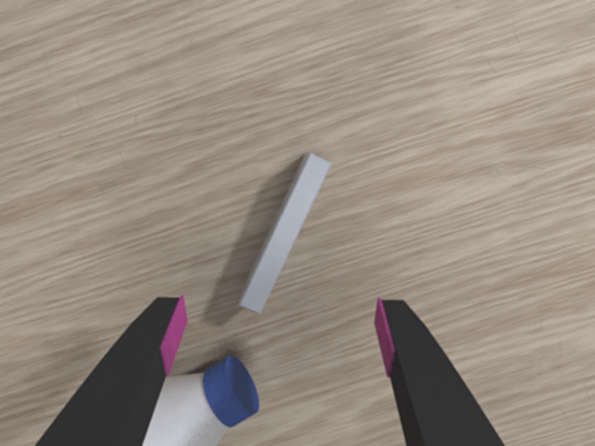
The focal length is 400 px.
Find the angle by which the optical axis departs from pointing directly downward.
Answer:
~10°.
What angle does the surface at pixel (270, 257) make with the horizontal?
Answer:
~0°.
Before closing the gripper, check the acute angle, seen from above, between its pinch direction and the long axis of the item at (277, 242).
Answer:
~66°.
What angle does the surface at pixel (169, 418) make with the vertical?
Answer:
~50°.
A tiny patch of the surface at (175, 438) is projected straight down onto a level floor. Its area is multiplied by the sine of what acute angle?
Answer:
~66°.
